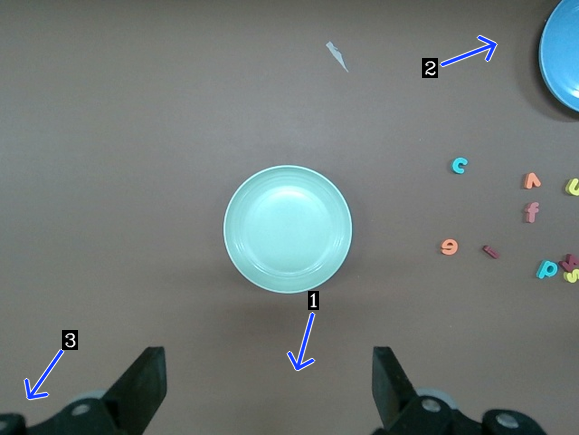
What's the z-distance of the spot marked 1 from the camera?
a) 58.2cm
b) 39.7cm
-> a
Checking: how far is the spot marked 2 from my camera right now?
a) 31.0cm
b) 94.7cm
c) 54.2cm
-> c
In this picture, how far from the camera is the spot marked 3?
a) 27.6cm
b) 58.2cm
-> b
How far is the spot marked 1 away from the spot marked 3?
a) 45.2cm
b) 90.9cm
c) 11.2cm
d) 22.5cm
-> a
